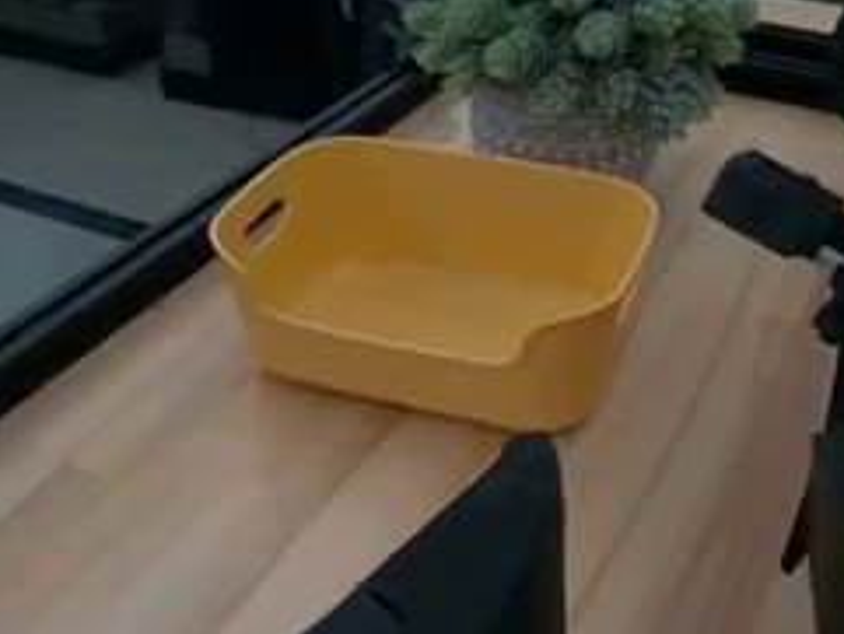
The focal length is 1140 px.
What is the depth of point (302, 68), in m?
2.510
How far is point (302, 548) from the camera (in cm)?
36.1
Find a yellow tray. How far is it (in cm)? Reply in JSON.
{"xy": [429, 264], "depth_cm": 48.7}
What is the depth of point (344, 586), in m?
0.348
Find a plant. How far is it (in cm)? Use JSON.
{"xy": [576, 22], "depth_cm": 47.6}
